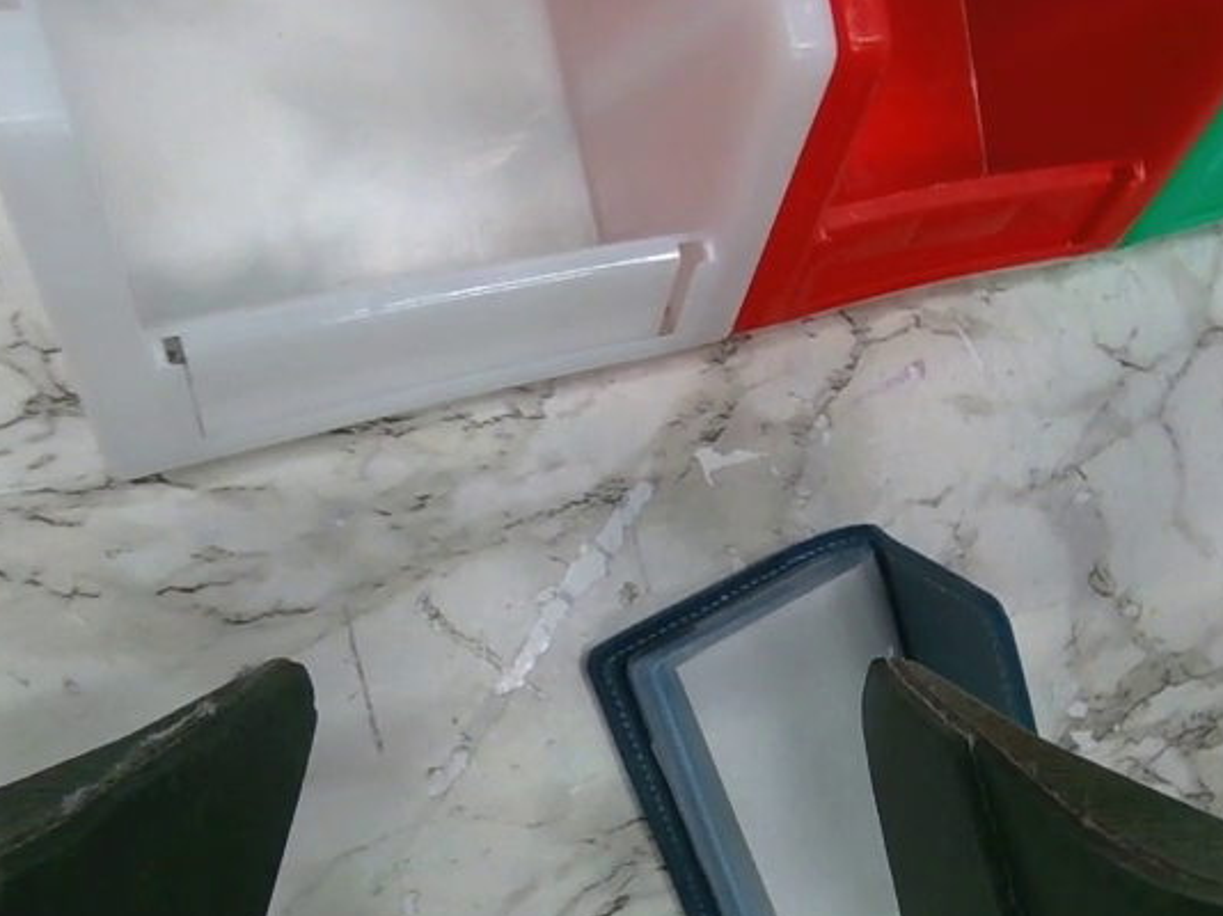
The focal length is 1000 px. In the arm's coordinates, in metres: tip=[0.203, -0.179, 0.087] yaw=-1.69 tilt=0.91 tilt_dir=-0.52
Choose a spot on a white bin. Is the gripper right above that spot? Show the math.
White bin: pixel (376, 202)
Spot straight below the gripper: (446, 625)
Error right in the picture ≈ -0.015 m
Error up in the picture ≈ 0.087 m
Picture right, in the arm's axes = (cos(yaw), sin(yaw)) = (cos(-1.69), sin(-1.69)) = (-0.119, -0.993)
Picture up, in the arm's axes = (-sin(yaw), cos(yaw)) = (0.993, -0.119)
Move = error right × picture right + error up × picture up = -0.015 × (-0.119, -0.993) + 0.087 × (0.993, -0.119) = (0.088, 0.005) m
Goal = tip + move = (0.203, -0.179) + (0.088, 0.005) = (0.291, -0.174) m
Distance to move = √(0.088² + 0.005²) = 0.088 m
Lined up (within 0.02 m)? 0.088 ≥ 0.02, so no
